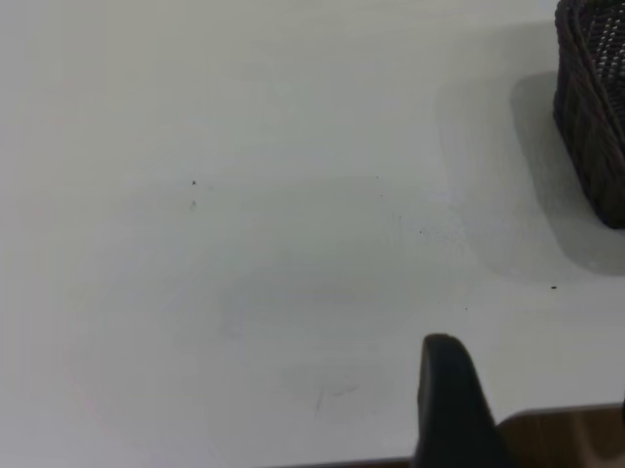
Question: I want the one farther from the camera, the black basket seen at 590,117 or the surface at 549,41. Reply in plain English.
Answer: Farther: the surface at 549,41

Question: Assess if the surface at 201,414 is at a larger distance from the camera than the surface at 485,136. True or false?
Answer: False

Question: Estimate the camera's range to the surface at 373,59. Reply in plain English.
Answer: Somewhere near 56.2 centimeters.

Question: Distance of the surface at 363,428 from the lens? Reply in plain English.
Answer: It's 40.8 centimeters away.

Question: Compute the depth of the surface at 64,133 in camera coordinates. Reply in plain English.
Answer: It's 53.0 centimeters away.

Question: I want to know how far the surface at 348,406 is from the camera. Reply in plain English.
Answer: Somewhere near 41.5 centimeters.

